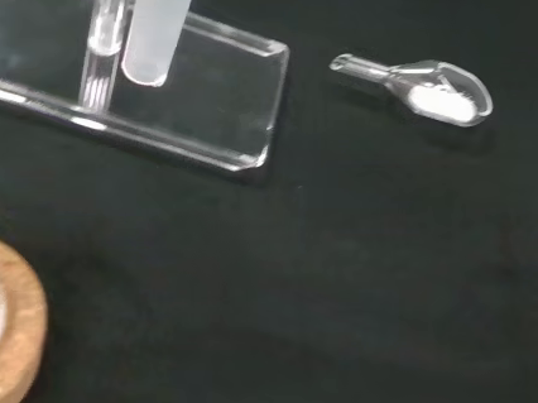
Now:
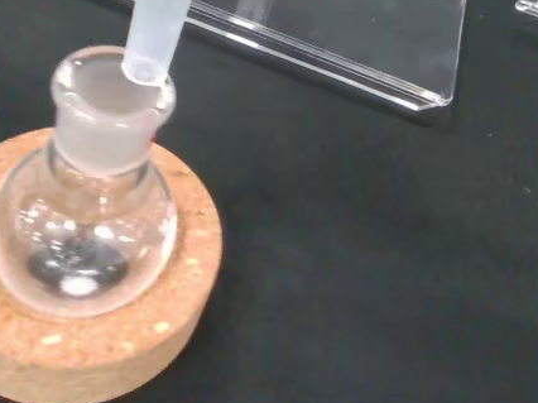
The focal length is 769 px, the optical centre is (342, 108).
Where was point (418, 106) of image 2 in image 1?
[237, 168]
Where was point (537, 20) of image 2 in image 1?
[350, 77]
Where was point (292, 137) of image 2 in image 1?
[123, 206]
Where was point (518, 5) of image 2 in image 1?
[333, 64]
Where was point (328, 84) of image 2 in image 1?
[158, 154]
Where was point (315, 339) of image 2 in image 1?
[134, 380]
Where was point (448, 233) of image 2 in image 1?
[256, 277]
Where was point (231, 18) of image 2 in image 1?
[70, 104]
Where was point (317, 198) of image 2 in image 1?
[143, 260]
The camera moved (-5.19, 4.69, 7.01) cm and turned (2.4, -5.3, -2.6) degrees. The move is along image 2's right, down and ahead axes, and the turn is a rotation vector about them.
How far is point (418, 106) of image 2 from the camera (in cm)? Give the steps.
Match in image 1: (237, 168)
Lens distortion: small
Without the rotation = (237, 168) rotated by (-2.4, 5.3, 2.6) degrees = (305, 197)
Parallax in x = 305 - 418 = -113 px
Pixels from centre = 305 - 342 = -37 px
Depth = (focal length * move right - pixels from centre * move ahead) / parallax = (769 * (-5.19) - (-37) * 7.01) / (-113) = (-3991.11 - (-259.37)) / (-113) = -3731.74 / (-113) = 33.0 cm
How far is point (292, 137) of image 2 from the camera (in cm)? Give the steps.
Match in image 1: (123, 206)
Lens distortion: small
Without the rotation = (123, 206) rotated by (-2.4, 5.3, 2.6) degrees = (192, 228)
Parallax in x = 192 - 292 = -100 px
Pixels from centre = 192 - 342 = -150 px
Depth = (focal length * move right - pixels from centre * move ahead) / parallax = (769 * (-5.19) - (-150) * 7.01) / (-100) = (-3991.11 - (-1051.5)) / (-100) = -2939.61 / (-100) = 29.4 cm
